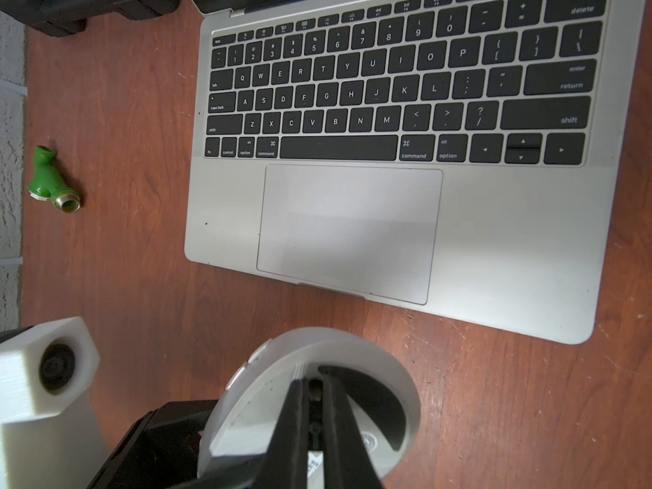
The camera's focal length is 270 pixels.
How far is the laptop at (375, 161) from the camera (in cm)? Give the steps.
Physical span ≈ 30.9 cm
Edge pixels: (191, 154), (617, 172)
Span in the image = √((617 − 191)² + (172 − 154)²) = 426 px
Depth = focal length × physical span ÷ span in the image = 270 × 30.9 ÷ 426 = 19.6 cm
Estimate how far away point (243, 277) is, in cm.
24.8
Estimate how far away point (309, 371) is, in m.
0.091
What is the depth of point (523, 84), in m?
0.166
